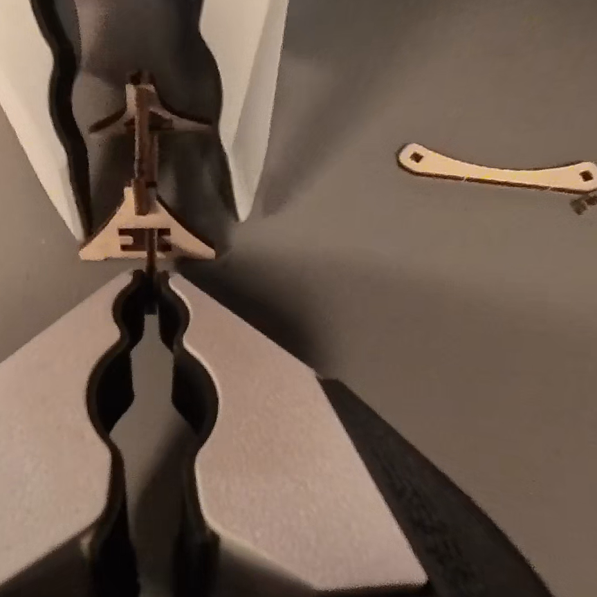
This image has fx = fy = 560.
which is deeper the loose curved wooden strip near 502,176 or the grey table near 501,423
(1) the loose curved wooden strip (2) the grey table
1
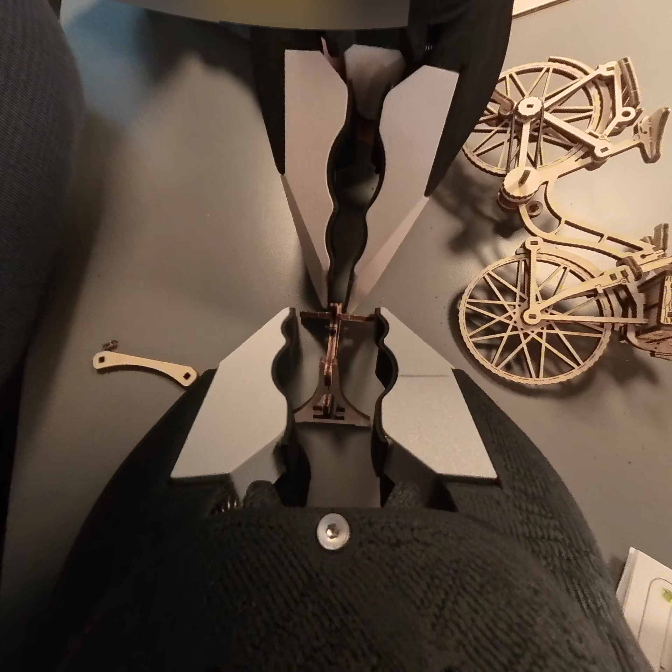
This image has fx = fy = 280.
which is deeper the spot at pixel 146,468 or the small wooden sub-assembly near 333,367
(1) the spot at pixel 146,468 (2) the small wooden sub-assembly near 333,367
2
